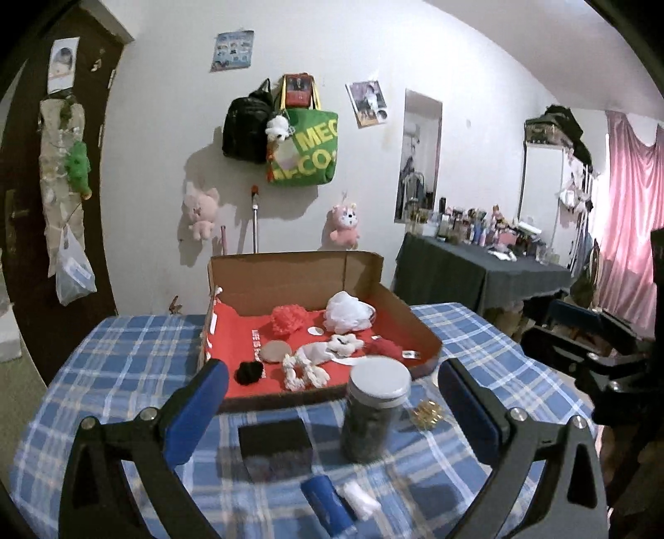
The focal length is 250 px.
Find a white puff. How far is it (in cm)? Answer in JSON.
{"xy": [347, 316], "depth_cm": 48.1}
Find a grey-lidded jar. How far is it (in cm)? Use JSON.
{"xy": [372, 411], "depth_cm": 20.7}
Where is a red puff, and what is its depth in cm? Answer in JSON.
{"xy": [287, 319], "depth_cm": 45.0}
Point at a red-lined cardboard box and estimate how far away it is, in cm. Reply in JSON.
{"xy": [419, 336], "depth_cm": 42.7}
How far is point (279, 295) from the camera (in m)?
0.536
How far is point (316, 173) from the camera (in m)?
1.085
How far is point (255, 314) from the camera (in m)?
0.534
